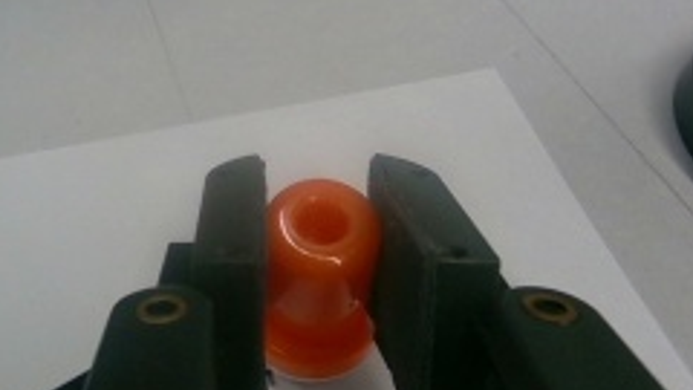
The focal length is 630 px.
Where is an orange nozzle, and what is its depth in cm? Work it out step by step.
Pixel: (324, 229)
Endpoints: (320, 377), (326, 181)
Apparent span = √((326 - 320)² + (377 - 181)²) = 196 px
Physical span ≈ 3.0 cm
Depth = focal length × physical span / apparent span = 630 × 3.0 / 196 = 9.6 cm
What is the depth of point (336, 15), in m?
0.17
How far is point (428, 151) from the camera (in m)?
0.14
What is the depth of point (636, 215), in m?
0.13
